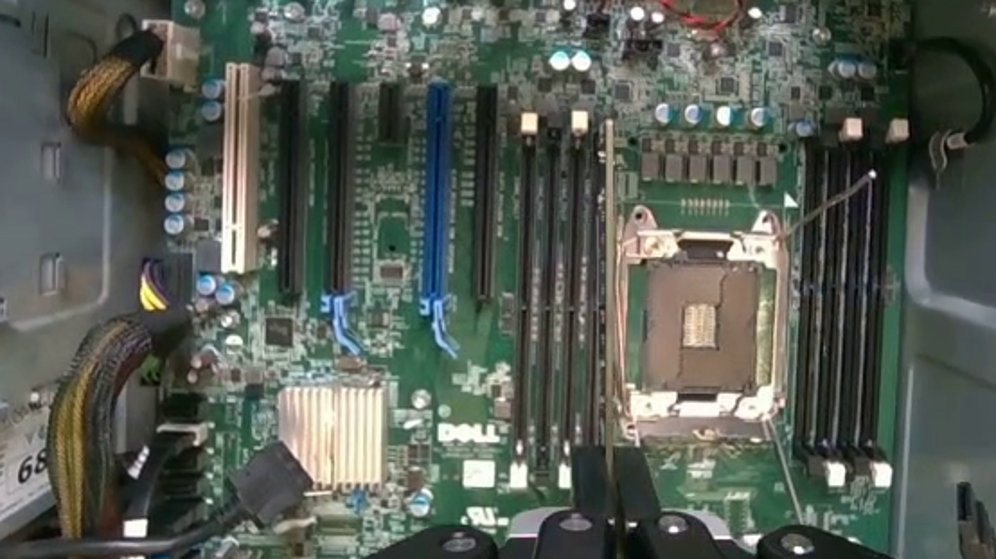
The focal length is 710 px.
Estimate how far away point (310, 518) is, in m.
0.308
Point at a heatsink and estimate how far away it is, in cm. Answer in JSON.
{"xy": [331, 426], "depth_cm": 30.2}
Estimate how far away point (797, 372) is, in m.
0.315
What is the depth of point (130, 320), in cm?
23.4
